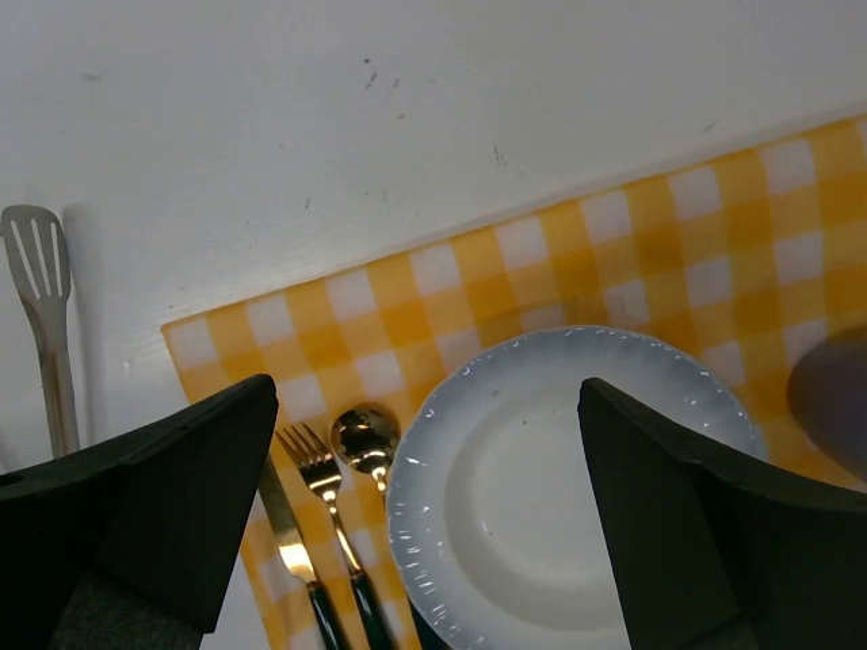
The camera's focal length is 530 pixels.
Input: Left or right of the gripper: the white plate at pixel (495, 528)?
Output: right
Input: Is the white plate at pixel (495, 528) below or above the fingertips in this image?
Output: below
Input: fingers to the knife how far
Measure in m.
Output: 0.229 metres
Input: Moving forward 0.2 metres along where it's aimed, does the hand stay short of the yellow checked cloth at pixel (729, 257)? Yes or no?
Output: no
